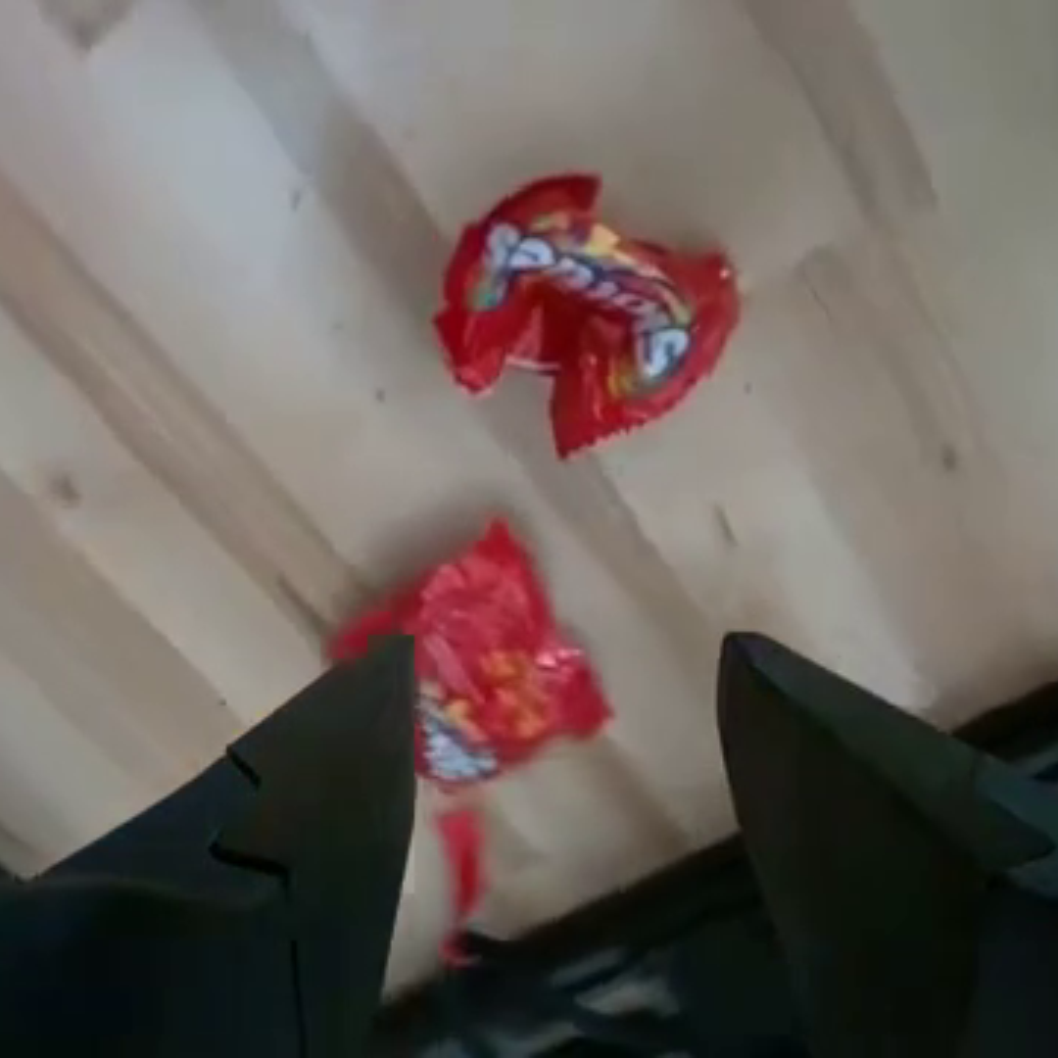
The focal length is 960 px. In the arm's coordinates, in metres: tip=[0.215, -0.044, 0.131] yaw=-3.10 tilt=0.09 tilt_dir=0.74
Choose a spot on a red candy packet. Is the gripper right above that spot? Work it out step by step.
Red candy packet: pixel (589, 307)
Spot straight below the gripper: (587, 384)
Gap right in the picture ≈ 0.000 m
Gap up in the picture ≈ 0.017 m
Picture right, in the arm's axes = (cos(yaw), sin(yaw)) = (cos(-3.10), sin(-3.10)) = (-0.999, -0.042)
Picture up, in the arm's axes = (-sin(yaw), cos(yaw)) = (0.042, -0.999)
Move = gap right × picture right + gap up × picture up = 0.000 × (-0.999, -0.042) + 0.017 × (0.042, -0.999) = (0.001, -0.017) m
New position = tip + move = (0.215, -0.044) + (0.001, -0.017) = (0.216, -0.061) m
Length of the move = √(0.001² + (-0.017)²) = 0.017 m
Lined up (within 0.02 m)? 0.017 < 0.02, so yes
